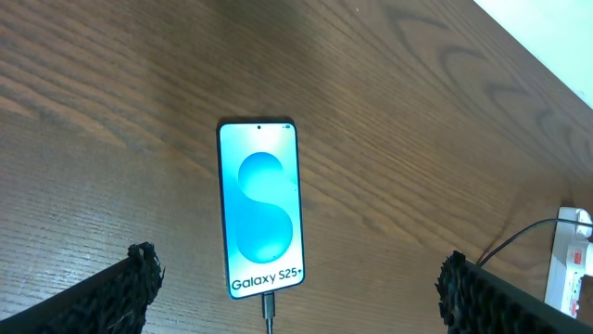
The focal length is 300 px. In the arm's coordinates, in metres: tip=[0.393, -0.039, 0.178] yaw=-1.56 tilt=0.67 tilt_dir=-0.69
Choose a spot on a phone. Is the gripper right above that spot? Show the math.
Phone: pixel (258, 147)
Going straight down, the gripper lands at: (199, 213)
Offset right in the image ≈ 0.048 m
Offset up in the image ≈ 0.058 m
Image right, in the arm's axes = (cos(yaw), sin(yaw)) = (cos(-1.56), sin(-1.56)) = (0.011, -1.000)
Image up, in the arm's axes = (-sin(yaw), cos(yaw)) = (1.000, 0.011)
Move = offset right · image right + offset up · image up = 0.048 · (0.011, -1.000) + 0.058 · (1.000, 0.011) = (0.059, -0.047) m
Goal = tip + move = (0.393, -0.039) + (0.059, -0.047) = (0.452, -0.086) m
Length of the move = √(0.059² + (-0.047)²) = 0.075 m
Lined up (within 0.02 m)? 0.075 ≥ 0.02, so no
